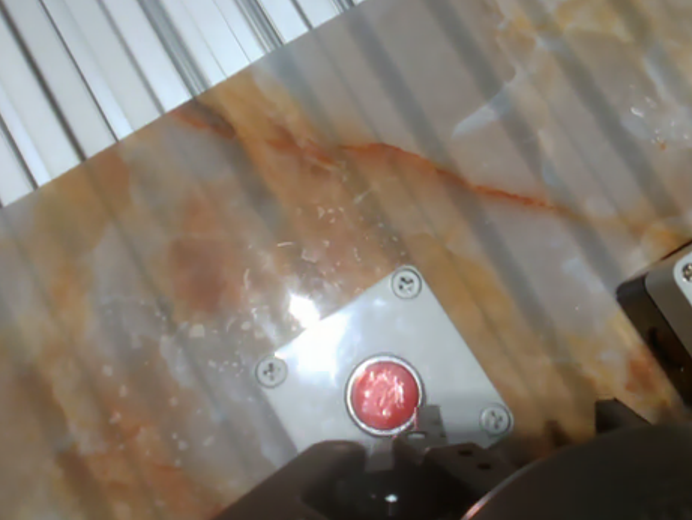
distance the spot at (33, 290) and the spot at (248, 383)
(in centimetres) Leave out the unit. 11.4
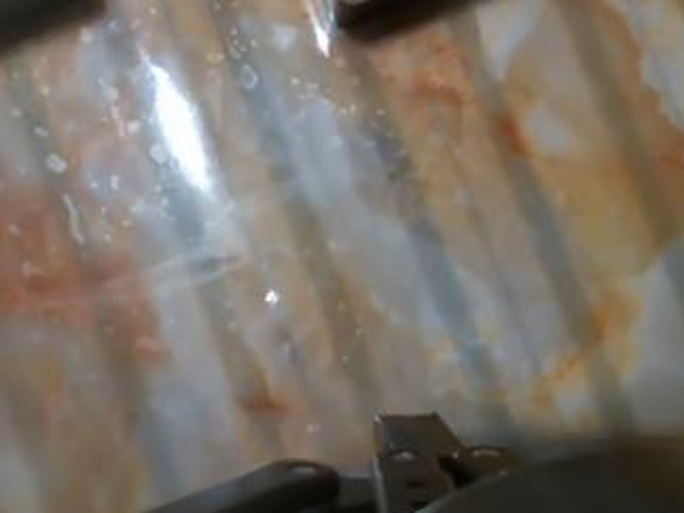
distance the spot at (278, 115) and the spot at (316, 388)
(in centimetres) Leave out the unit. 11.4
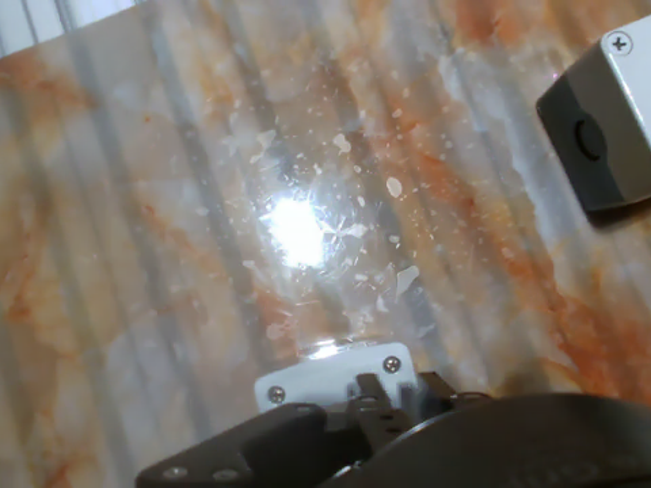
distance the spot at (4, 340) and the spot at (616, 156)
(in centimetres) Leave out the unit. 33.3
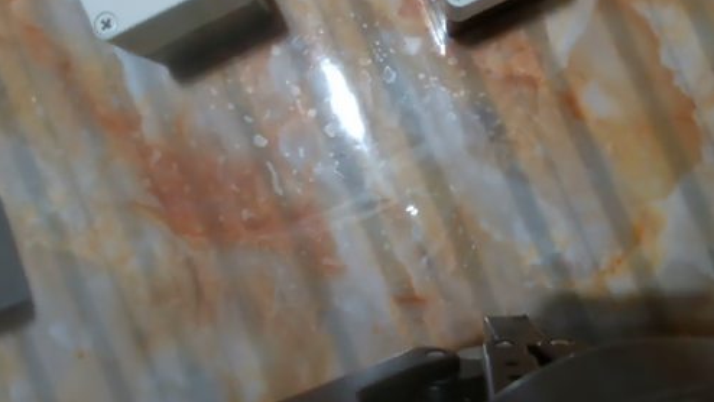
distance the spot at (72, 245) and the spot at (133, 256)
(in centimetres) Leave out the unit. 3.8
